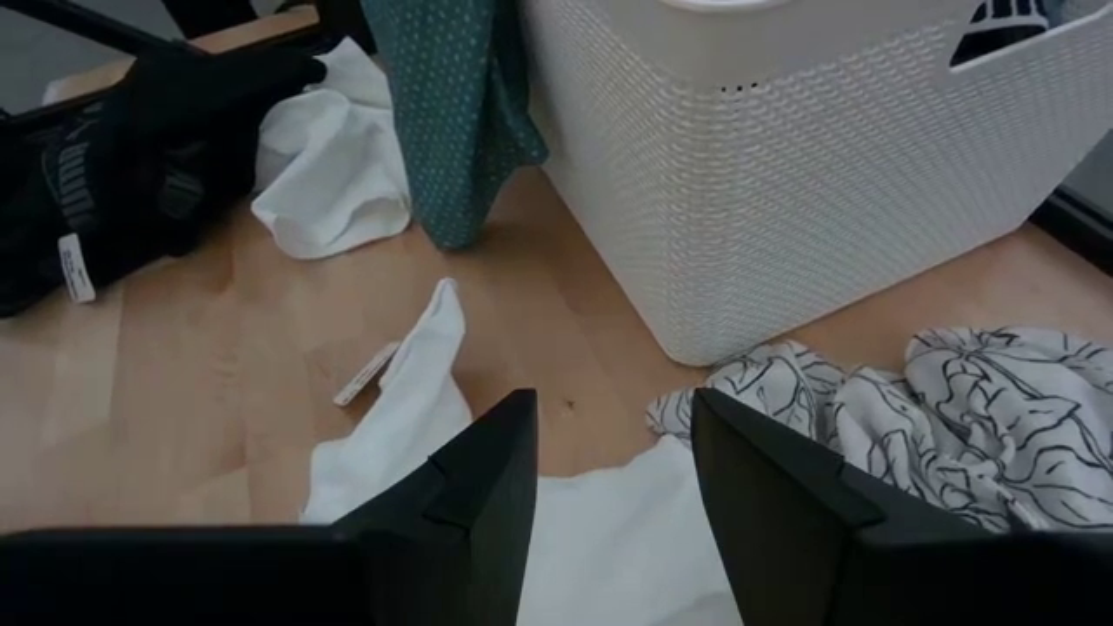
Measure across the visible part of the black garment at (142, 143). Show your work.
True span: about 13.3 cm
Endpoints: (119, 83), (186, 253)
Apparent span = sqrt((186 - 119)^2 + (253 - 83)^2) = 183 px
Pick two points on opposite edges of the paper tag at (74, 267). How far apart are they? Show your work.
True span: about 4.9 cm
Endpoints: (64, 238), (85, 300)
Apparent span = sqrt((85 - 64)^2 + (300 - 238)^2) = 65 px
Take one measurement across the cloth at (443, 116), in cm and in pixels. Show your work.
True span: about 8.3 cm
Endpoints: (396, 128), (528, 95)
Apparent span = sqrt((528 - 396)^2 + (128 - 95)^2) = 136 px
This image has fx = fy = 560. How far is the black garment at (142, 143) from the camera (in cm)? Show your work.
Distance = focal length * true span / apparent span = 560 * 13.3 / 183 = 40.7 cm
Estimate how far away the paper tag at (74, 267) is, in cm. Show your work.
Distance = focal length * true span / apparent span = 560 * 4.9 / 65 = 42.2 cm
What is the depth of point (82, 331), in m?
0.42
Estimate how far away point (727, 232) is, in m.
0.23
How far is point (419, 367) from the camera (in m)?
0.30
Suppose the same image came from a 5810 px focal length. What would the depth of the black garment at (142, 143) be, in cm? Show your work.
Distance = focal length * true span / apparent span = 5810 * 13.3 / 183 = 422.3 cm
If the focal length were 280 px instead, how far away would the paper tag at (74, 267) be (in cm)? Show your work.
Distance = focal length * true span / apparent span = 280 * 4.9 / 65 = 21.1 cm
